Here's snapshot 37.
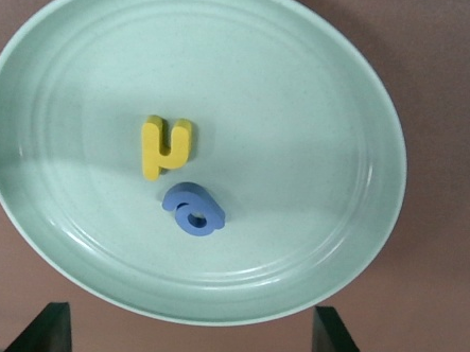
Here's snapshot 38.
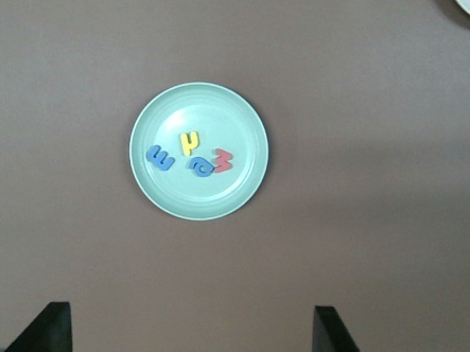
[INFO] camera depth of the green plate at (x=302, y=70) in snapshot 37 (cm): 17.9
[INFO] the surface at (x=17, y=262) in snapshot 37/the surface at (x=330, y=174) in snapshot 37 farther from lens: surface at (x=17, y=262) in snapshot 37
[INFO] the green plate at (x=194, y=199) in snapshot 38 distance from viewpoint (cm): 61.9
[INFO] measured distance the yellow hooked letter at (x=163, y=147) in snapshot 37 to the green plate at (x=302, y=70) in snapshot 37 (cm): 7.6
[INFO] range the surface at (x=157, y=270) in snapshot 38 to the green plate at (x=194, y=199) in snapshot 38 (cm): 13.2
